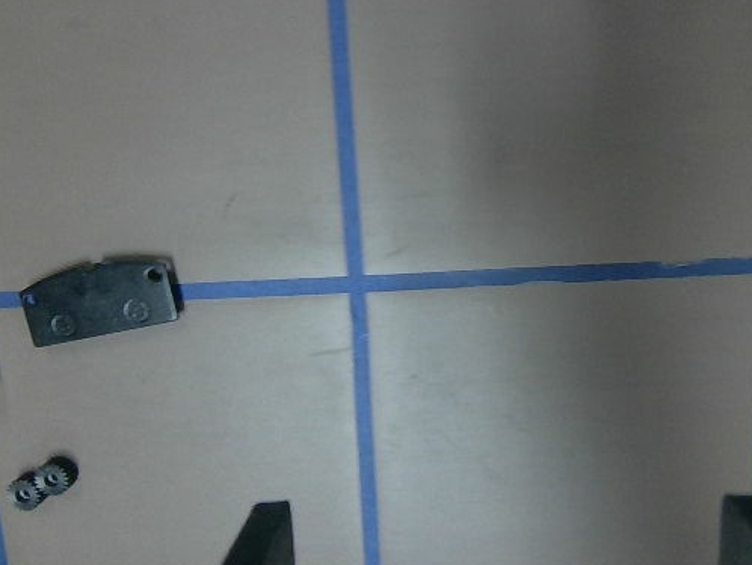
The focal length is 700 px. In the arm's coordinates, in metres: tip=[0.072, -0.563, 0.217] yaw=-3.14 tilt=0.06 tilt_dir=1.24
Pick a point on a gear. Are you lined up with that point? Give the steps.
Gear: pixel (43, 484)
Going straight down, the gripper lands at: (481, 294)
Error right in the picture ~ -0.256 m
Error up in the picture ~ -0.108 m
Picture right, in the arm's axes = (cos(yaw), sin(yaw)) = (cos(-3.14), sin(-3.14)) = (-1.000, -0.002)
Picture up, in the arm's axes = (-sin(yaw), cos(yaw)) = (0.002, -1.000)
Move = error right * picture right + error up * picture up = -0.256 * (-1.000, -0.002) + (-0.108) * (0.002, -1.000) = (0.256, 0.109) m
New position = tip + move = (0.072, -0.563) + (0.256, 0.109) = (0.328, -0.454) m
Distance to move = sqrt(0.256**2 + 0.109**2) = 0.278 m
Lined up (within 0.02 m)? 0.278 >= 0.02, so no
